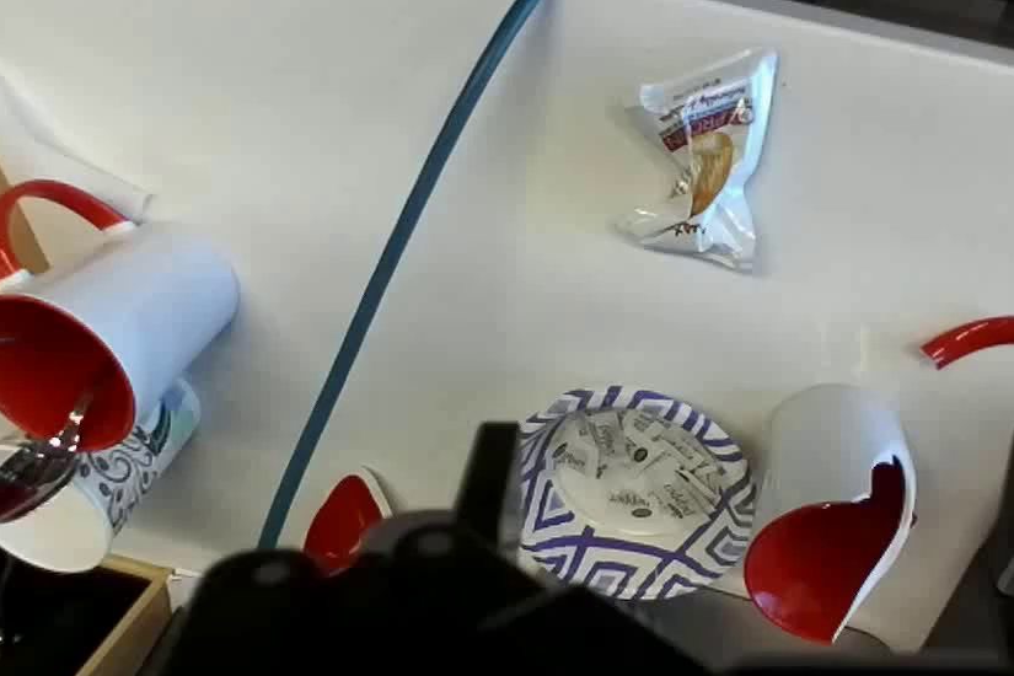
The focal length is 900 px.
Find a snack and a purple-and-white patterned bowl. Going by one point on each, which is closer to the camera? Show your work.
Snack: at (702, 113), depth ~ 40.0 cm
Purple-and-white patterned bowl: at (637, 568), depth ~ 54.5 cm
Compare the depths: 40.0 < 54.5
Closer: snack
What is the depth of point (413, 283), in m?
0.50
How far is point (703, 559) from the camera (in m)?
0.53
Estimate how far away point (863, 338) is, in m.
0.47
